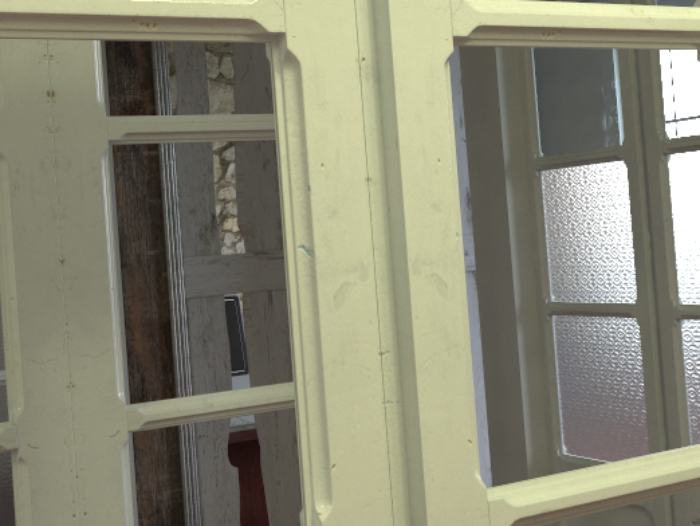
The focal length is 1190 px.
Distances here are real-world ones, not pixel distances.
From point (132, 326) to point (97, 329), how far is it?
1651 mm

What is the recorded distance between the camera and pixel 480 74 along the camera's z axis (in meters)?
3.61

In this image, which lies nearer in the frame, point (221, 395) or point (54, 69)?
point (54, 69)

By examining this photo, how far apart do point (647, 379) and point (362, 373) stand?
94.6 inches

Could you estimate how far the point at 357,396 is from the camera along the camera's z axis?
979 millimetres

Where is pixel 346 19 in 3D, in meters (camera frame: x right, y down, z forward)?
(0.00, -0.20, 0.98)

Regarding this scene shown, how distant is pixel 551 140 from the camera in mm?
3506

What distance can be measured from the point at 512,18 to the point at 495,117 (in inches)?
99.3

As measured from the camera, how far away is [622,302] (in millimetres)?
3314

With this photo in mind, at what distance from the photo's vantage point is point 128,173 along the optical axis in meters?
3.38

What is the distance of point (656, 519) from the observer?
128 inches

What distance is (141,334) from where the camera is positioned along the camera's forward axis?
3395 millimetres

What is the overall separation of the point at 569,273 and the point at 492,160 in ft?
1.35

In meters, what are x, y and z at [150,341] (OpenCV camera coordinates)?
(-0.57, 0.23, 3.41)

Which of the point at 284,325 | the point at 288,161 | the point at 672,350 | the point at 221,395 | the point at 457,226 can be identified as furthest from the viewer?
the point at 284,325

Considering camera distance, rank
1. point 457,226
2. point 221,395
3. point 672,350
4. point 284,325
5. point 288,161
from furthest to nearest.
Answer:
point 284,325 → point 672,350 → point 221,395 → point 457,226 → point 288,161

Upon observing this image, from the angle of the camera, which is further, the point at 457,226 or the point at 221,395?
the point at 221,395

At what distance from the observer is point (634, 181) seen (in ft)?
10.5

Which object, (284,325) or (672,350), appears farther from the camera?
(284,325)

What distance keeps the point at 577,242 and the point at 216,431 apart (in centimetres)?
119

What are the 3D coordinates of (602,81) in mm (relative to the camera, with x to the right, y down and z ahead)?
(700, -505, 3307)

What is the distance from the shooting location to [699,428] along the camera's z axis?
3117mm

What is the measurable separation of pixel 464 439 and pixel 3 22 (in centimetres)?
51
